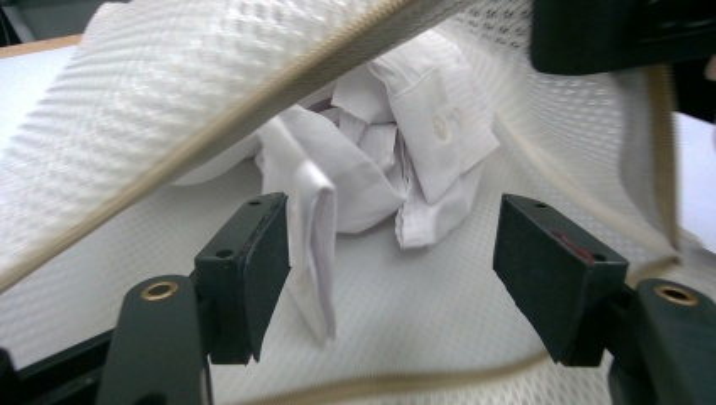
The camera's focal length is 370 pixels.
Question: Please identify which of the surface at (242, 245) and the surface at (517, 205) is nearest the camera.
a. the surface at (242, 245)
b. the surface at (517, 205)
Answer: a

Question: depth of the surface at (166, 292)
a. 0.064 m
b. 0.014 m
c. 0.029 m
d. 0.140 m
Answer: a

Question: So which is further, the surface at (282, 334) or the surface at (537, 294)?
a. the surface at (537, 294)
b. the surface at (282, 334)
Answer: b

